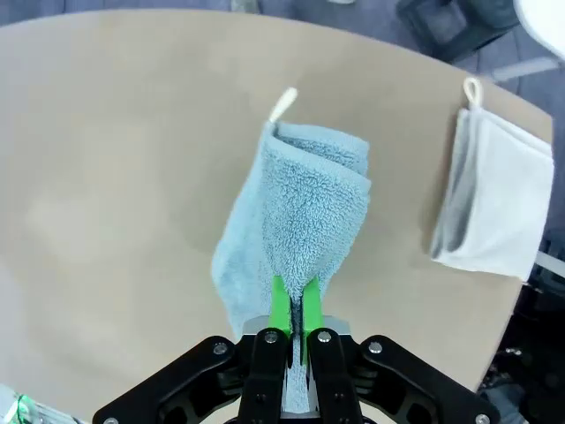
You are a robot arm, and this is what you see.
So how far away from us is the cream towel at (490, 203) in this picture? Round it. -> 0.31 m
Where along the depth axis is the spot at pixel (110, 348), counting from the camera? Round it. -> 0.35 m
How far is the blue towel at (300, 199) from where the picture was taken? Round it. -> 0.13 m
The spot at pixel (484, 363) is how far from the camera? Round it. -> 0.40 m
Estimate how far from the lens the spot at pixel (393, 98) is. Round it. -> 0.32 m
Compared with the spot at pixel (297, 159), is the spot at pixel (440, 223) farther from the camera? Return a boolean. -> true
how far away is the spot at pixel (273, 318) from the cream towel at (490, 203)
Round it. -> 0.31 m
